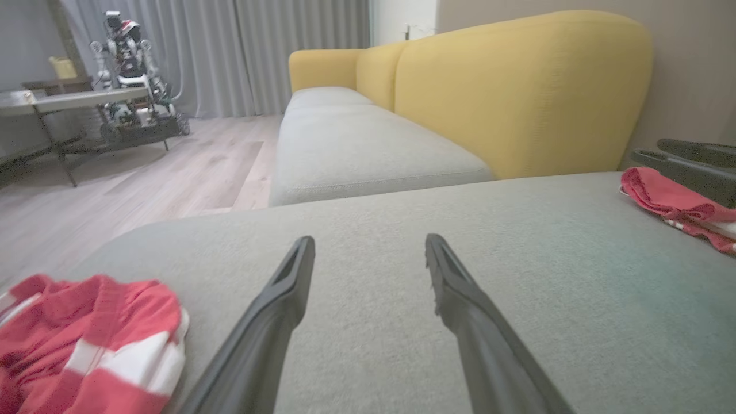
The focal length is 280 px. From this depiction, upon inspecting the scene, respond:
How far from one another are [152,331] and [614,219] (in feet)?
1.68

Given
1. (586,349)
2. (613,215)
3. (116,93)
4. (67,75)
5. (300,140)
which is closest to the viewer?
(586,349)

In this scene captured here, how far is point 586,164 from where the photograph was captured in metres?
0.67

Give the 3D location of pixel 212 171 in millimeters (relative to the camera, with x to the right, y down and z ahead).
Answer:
(-965, -301, 1720)

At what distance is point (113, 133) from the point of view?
2.22 m

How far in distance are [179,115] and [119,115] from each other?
0.48 meters

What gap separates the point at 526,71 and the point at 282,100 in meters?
3.43

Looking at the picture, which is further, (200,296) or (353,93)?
(353,93)

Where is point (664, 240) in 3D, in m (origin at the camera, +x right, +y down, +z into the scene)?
(0.354, 0.025, 0.320)

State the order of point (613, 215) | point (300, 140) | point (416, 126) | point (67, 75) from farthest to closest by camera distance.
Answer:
point (67, 75) → point (416, 126) → point (300, 140) → point (613, 215)

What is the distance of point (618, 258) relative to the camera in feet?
0.96

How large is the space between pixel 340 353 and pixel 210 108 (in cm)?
399.5

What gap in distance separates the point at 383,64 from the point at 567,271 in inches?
68.84

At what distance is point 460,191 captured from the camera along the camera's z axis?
46.5 centimetres

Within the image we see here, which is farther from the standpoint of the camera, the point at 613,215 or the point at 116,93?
the point at 116,93

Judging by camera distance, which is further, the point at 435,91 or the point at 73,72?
the point at 73,72

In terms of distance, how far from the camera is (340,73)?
2.63 metres

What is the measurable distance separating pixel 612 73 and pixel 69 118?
3.74 m

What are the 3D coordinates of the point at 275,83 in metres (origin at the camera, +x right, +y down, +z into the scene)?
(-1.138, -1.669, 3.411)

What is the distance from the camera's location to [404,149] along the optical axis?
0.73 metres

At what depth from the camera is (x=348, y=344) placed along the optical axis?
216mm

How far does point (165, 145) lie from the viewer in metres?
2.14

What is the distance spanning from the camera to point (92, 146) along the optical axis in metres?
2.04
